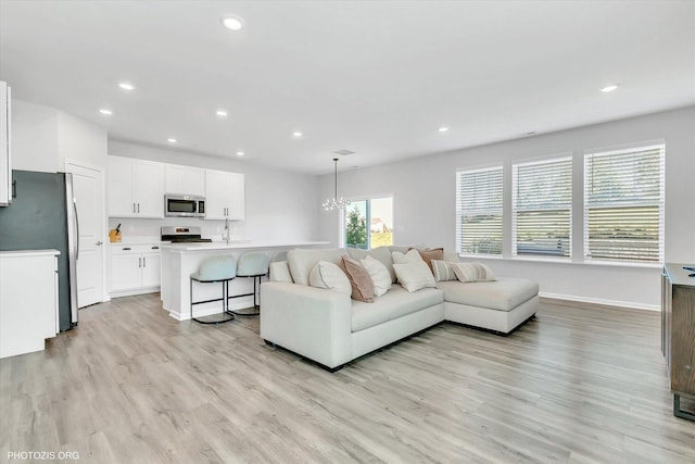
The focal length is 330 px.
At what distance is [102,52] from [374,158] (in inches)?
198

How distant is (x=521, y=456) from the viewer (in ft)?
5.49

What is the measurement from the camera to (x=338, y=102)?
3969 mm

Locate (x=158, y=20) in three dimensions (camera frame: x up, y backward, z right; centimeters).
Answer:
(156, -239, -139)

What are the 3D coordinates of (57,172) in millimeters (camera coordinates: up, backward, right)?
(765, -4168, -3720)

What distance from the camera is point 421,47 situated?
2.75 metres

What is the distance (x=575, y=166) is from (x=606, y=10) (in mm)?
3334

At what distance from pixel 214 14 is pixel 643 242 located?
19.2ft

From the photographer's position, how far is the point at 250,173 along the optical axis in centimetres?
769

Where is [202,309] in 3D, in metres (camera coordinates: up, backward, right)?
(-1.05, -4.43, -1.97)

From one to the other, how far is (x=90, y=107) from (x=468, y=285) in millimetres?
5238

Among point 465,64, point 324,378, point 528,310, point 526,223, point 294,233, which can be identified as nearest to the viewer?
point 324,378

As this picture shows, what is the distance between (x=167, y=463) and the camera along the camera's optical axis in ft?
5.34

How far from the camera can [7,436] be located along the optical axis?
6.02 ft

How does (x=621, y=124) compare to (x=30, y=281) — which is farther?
(x=621, y=124)

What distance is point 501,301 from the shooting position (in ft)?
11.5

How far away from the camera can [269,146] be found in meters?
6.04

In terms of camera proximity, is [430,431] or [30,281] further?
[30,281]

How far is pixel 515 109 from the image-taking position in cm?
418

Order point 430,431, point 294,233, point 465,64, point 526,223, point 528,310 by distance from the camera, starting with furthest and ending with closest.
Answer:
point 294,233, point 526,223, point 528,310, point 465,64, point 430,431

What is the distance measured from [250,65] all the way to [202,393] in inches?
111

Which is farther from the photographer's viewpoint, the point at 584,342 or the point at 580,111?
the point at 580,111

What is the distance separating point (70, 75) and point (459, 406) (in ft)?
15.1
